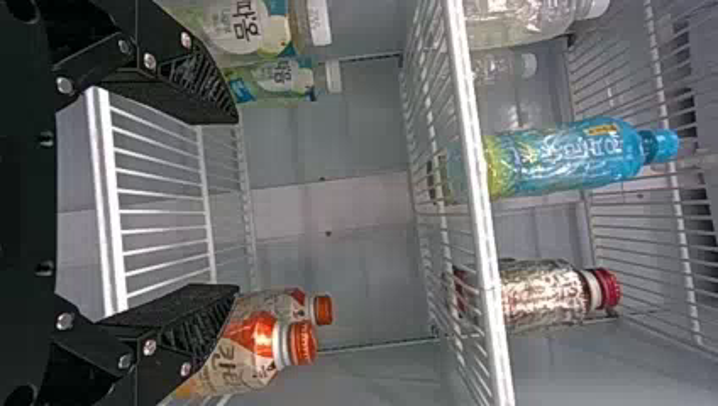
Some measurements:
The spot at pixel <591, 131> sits 33 centimeters from the camera.
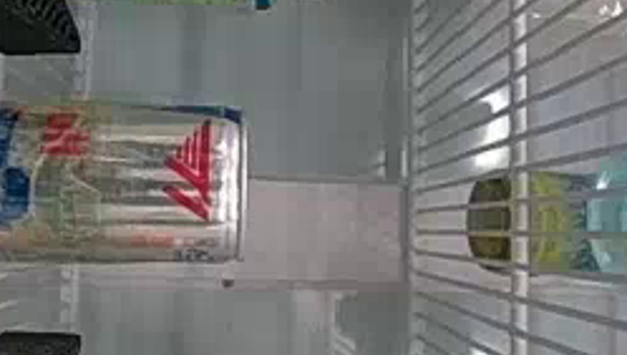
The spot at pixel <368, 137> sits 47 centimeters from the camera.
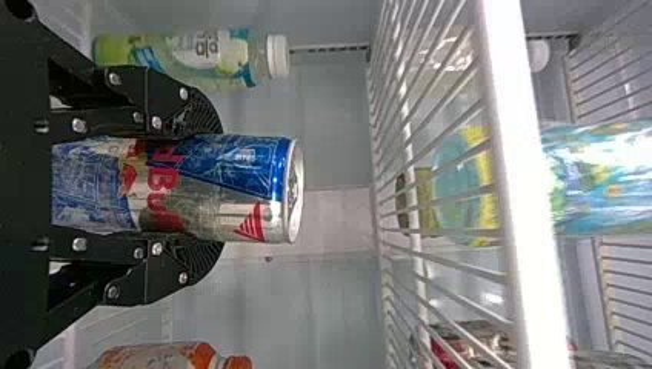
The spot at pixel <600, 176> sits 16 centimeters from the camera.
